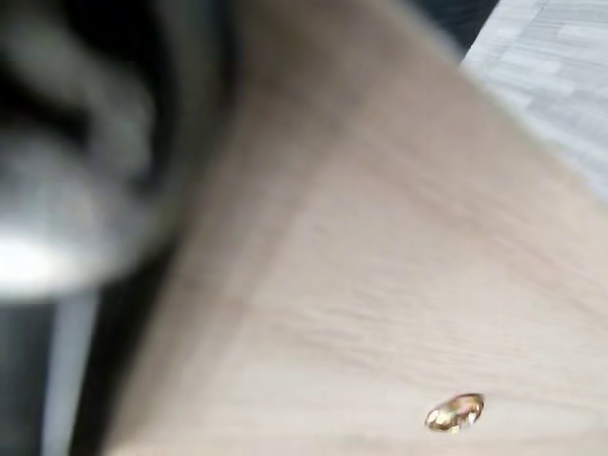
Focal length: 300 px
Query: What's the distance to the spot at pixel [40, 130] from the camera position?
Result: 9.1 centimetres.
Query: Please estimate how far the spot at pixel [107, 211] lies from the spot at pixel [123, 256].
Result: 1.8 centimetres.
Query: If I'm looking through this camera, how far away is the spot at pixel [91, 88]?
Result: 9.0 centimetres.
